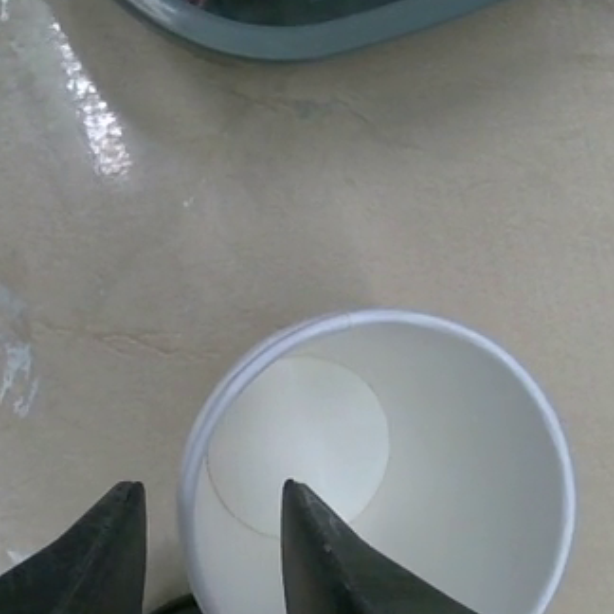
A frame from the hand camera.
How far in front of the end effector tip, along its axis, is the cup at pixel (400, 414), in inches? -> The cup at pixel (400, 414) is 2.9 in ahead.
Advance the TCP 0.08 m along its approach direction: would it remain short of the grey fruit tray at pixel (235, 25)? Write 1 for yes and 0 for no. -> 1
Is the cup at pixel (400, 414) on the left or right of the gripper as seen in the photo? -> Pretty sure it's right.
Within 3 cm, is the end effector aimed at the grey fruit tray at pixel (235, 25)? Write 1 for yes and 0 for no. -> 0
